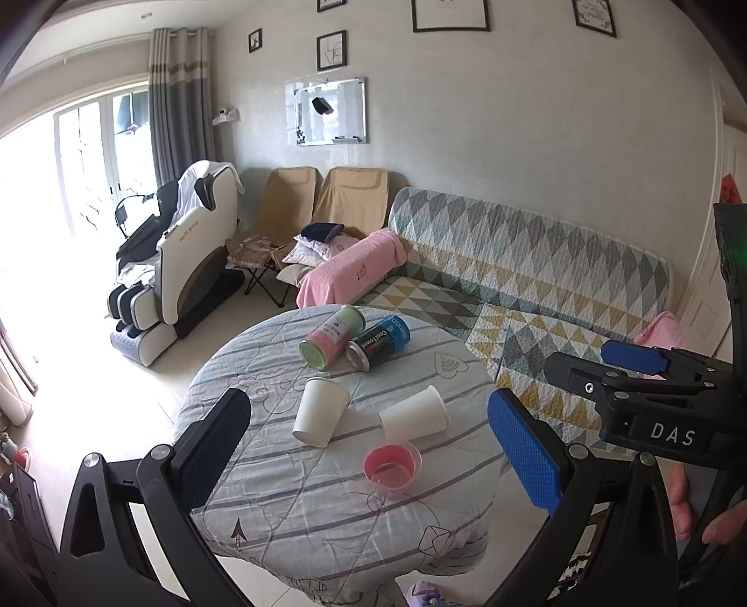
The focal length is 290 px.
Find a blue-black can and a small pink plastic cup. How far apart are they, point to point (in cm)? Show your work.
Blue-black can: at (385, 338), depth ≈ 49.7 cm
Small pink plastic cup: at (390, 466), depth ≈ 34.7 cm
Difference across the image ≈ 16.2 cm
Depth difference = 49.7 - 34.7 = 15.0 cm
Total distance = √(difference across the image² + depth difference²) = √(16.2² + 15.0²) = 22.1 cm
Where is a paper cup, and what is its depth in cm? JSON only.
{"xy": [325, 399], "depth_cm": 38.4}
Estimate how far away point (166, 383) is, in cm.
131.6
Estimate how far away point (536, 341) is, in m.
1.027
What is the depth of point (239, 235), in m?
1.952
